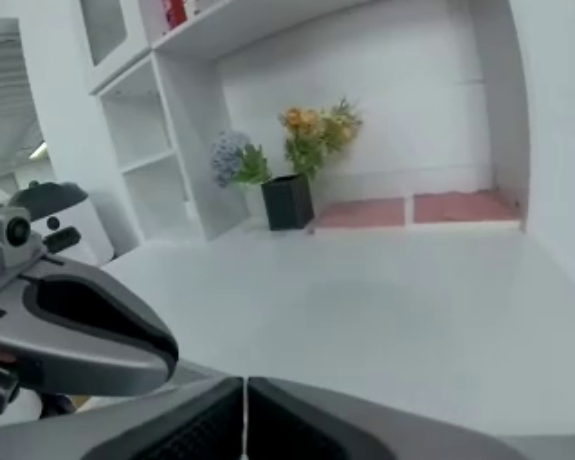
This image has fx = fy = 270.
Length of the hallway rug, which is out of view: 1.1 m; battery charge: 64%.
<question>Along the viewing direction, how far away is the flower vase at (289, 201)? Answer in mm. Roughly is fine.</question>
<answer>613 mm</answer>
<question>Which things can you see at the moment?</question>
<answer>I can see a dark pot of flowers, white shelves, a white surface, two flat pink areas, a red item on a shelf and some grey and black robot parts.</answer>
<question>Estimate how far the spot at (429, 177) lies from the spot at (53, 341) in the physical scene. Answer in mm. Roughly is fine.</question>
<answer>738 mm</answer>
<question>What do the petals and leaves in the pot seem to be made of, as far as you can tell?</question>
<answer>Possibly fabric or plastic, but they could be real.</answer>
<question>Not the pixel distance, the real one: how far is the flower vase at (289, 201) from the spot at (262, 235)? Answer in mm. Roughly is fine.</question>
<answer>109 mm</answer>
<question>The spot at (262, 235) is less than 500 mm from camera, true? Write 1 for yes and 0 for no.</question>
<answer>0</answer>
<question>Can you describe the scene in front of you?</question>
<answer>I'm looking at a white surface with a dark pot of yellow-orange and pale blue flowers near the back. White shelving stands behind it on the left, and two flat pink areas with white edges lie to the right of the pot. Grey and black gripper parts fill the lower edge, with another grey and black device at the left.</answer>
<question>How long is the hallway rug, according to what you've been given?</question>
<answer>The hallway rug is 1.1 m long.</answer>
